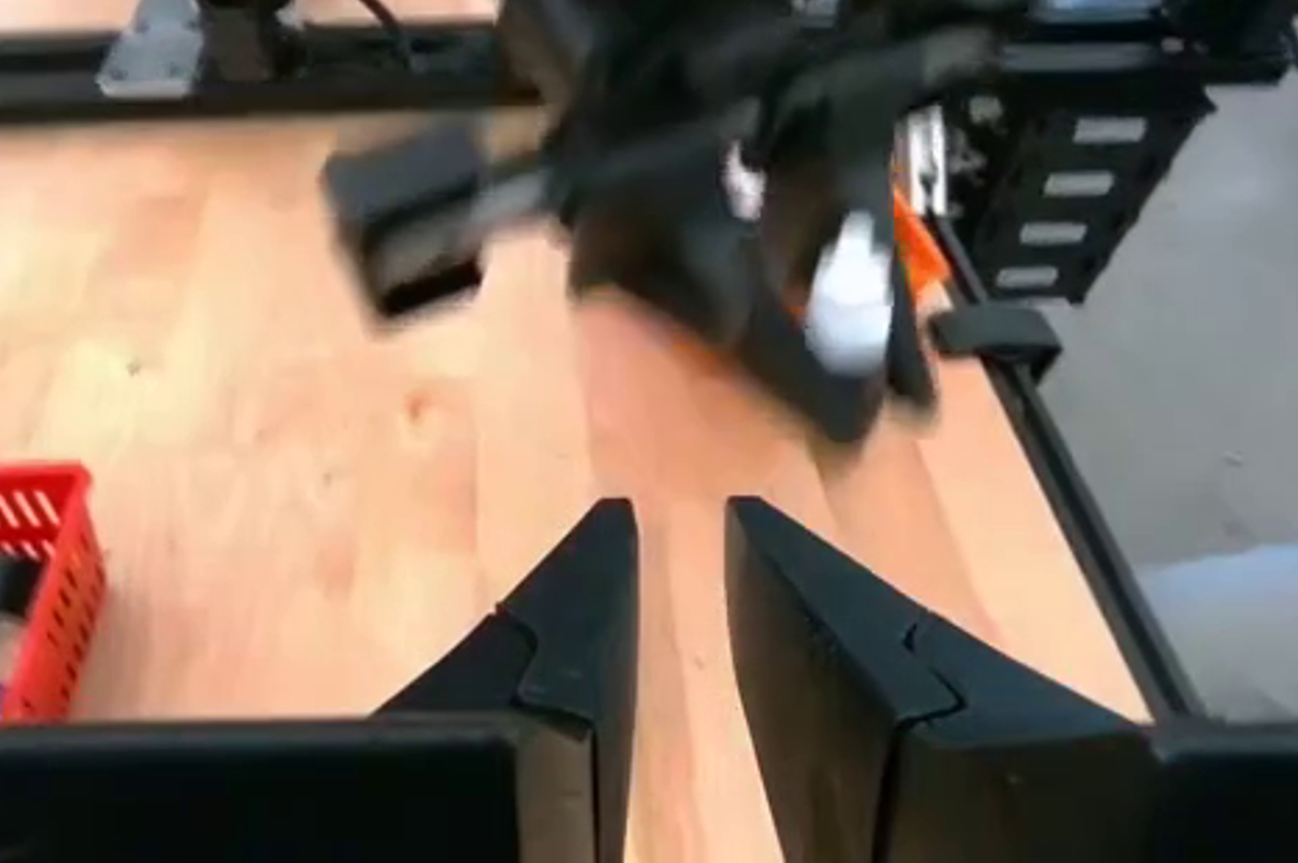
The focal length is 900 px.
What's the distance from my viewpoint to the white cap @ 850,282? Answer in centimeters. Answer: Depth: 19.5 cm.
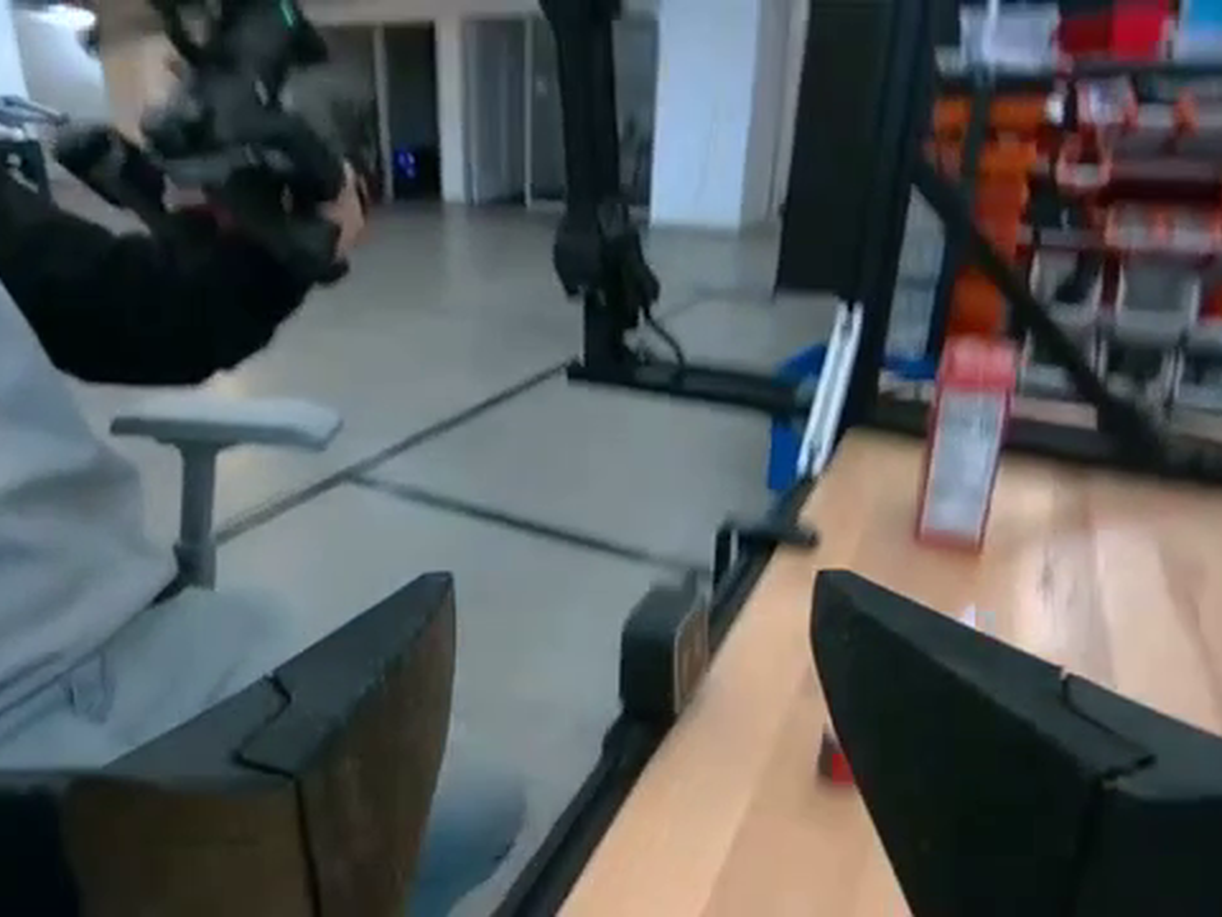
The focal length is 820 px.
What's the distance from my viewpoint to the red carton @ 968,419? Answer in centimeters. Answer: Depth: 50.4 cm.
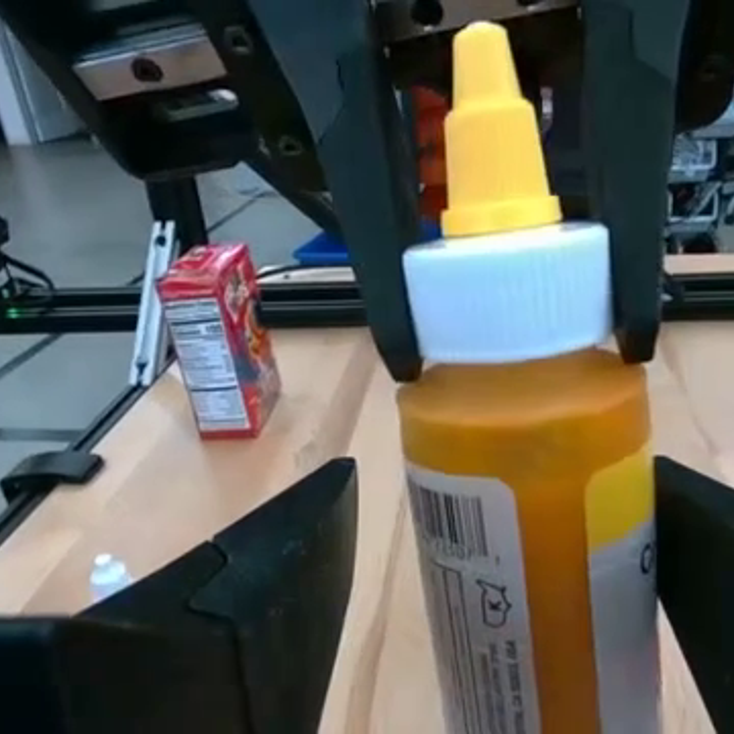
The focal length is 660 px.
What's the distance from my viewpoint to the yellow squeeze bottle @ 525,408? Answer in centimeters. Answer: Depth: 8.0 cm.
